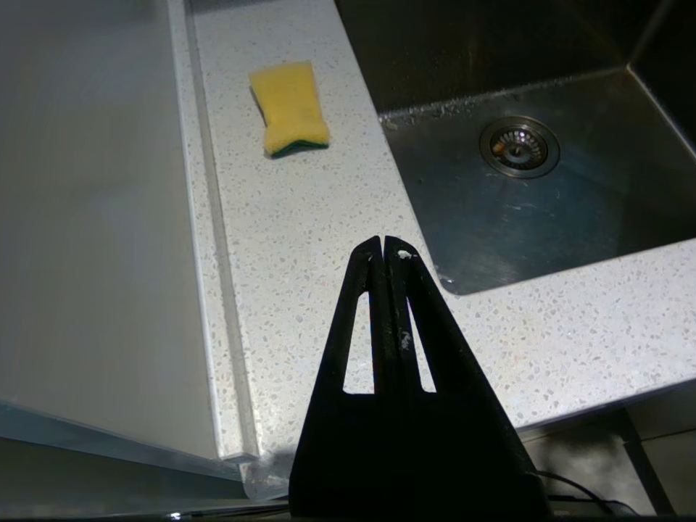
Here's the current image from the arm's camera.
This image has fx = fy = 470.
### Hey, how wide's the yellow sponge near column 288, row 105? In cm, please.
5.2

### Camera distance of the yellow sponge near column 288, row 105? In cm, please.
41.6

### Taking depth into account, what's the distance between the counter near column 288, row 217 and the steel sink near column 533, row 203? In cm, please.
41.3

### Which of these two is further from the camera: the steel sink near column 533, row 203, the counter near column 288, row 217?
steel sink

